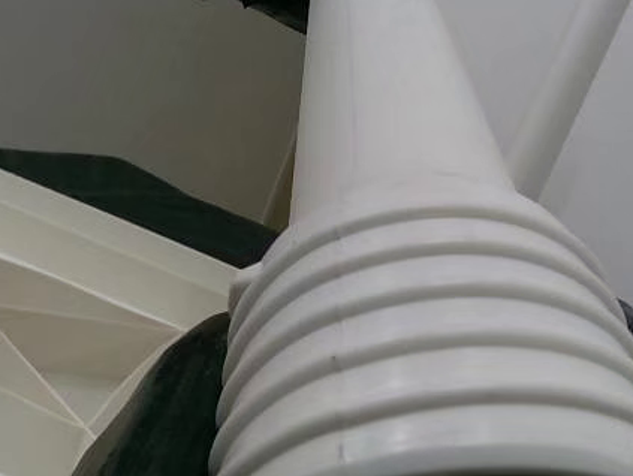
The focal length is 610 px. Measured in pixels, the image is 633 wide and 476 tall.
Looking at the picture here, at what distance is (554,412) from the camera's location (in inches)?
2.03

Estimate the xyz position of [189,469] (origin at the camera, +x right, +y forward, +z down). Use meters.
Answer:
(-0.013, 0.061, 0.023)

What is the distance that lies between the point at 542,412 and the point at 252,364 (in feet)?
0.09

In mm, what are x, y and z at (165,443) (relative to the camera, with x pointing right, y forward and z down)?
(-16, 63, 21)

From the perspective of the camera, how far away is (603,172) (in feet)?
1.59

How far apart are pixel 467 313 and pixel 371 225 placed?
14 millimetres

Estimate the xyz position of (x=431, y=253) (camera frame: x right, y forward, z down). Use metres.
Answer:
(0.011, 0.058, 0.002)

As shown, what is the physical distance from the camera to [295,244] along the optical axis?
0.06 meters

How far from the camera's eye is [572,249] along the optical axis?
0.213 feet

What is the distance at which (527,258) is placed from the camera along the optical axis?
5.9cm

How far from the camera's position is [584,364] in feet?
0.18

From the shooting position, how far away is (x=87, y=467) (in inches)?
2.50

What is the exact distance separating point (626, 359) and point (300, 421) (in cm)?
3.2

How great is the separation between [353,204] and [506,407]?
1.00 inches

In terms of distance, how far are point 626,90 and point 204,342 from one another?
50.0cm

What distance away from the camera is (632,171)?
0.47 metres

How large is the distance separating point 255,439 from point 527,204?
37 millimetres

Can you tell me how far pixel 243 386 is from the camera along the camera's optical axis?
0.06m
